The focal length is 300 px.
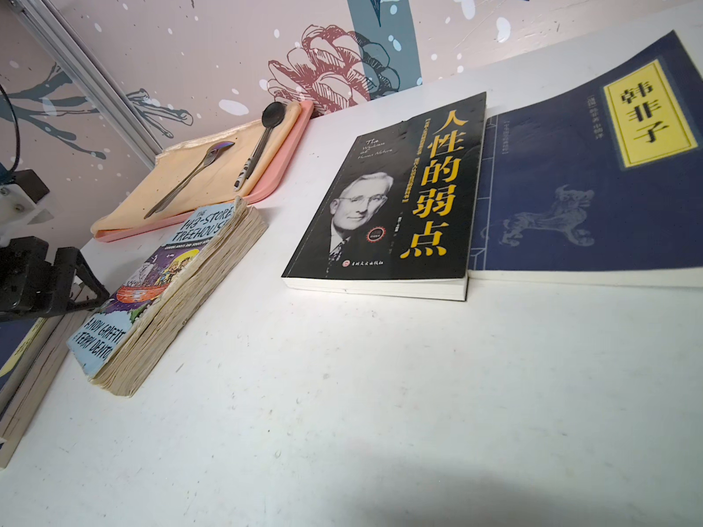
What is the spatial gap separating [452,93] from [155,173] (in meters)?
0.562

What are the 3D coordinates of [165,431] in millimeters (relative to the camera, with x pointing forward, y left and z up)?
(200, 133, -112)

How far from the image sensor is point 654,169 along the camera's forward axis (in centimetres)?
18.1

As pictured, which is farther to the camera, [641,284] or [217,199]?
[217,199]

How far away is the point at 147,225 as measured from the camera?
447 mm

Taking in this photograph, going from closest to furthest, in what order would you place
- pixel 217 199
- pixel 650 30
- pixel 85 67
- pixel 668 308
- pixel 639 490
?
pixel 639 490, pixel 668 308, pixel 650 30, pixel 217 199, pixel 85 67

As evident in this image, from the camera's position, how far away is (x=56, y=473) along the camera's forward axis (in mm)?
215

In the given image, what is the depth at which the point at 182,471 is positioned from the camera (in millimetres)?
177

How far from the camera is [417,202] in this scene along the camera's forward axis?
0.767 feet

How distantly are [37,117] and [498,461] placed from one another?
0.869 m

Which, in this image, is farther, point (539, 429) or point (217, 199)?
point (217, 199)

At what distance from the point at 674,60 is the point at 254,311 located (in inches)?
14.17

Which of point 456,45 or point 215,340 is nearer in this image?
point 215,340

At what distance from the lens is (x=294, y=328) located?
214 mm

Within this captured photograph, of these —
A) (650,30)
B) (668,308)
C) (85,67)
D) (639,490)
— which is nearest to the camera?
(639,490)

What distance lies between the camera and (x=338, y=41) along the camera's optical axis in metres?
0.434

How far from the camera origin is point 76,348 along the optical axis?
25.4cm

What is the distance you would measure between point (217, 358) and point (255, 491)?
100mm

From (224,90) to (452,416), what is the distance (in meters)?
0.622

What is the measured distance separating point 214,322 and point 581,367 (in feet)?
0.838

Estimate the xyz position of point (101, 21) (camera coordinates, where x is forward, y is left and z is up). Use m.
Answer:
(0.522, 0.454, 0.408)

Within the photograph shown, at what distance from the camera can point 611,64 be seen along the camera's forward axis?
0.275m

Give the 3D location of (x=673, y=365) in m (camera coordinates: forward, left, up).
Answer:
(0.128, -0.134, -0.040)
